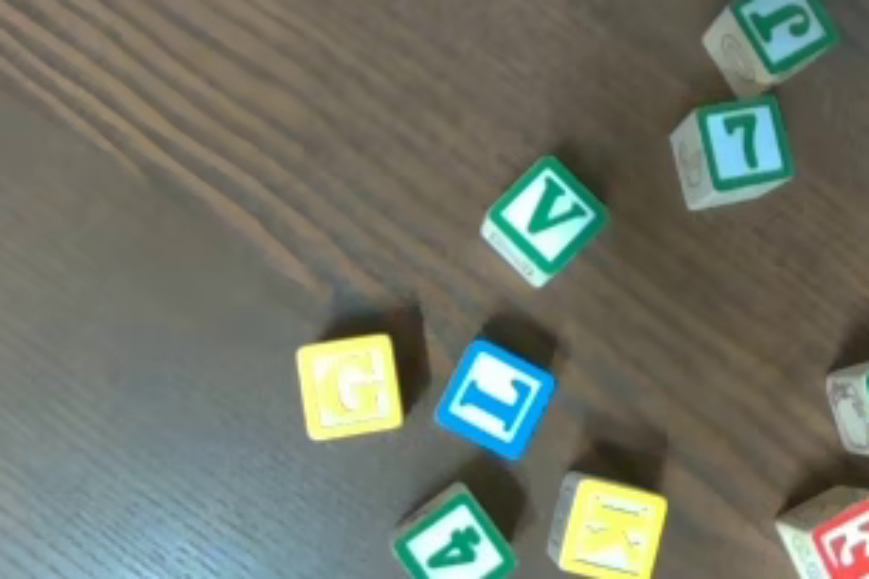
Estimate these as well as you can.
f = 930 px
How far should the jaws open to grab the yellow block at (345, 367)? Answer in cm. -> approximately 3.0 centimetres
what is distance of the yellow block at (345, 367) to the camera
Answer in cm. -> approximately 29.3 centimetres
